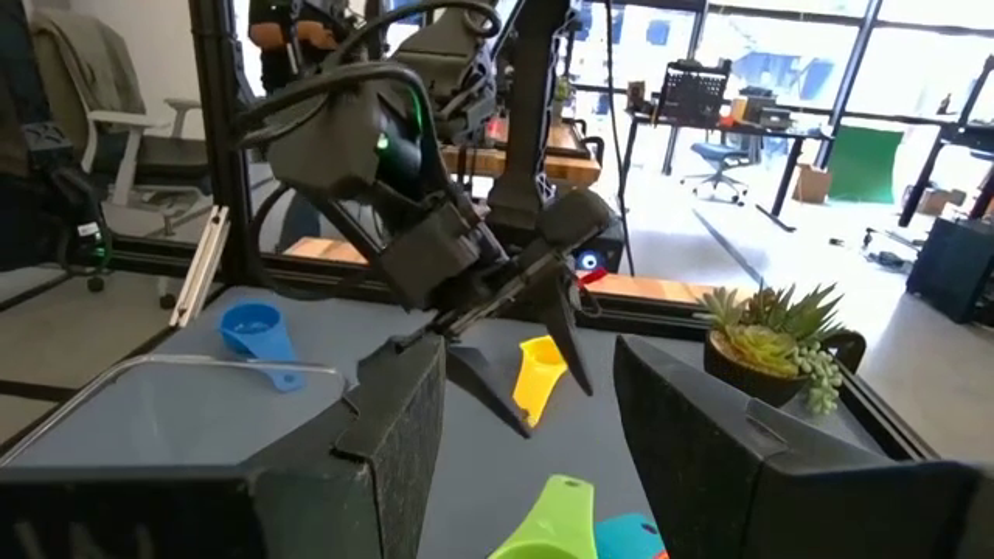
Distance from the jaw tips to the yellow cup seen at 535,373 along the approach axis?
34.1 cm ahead.
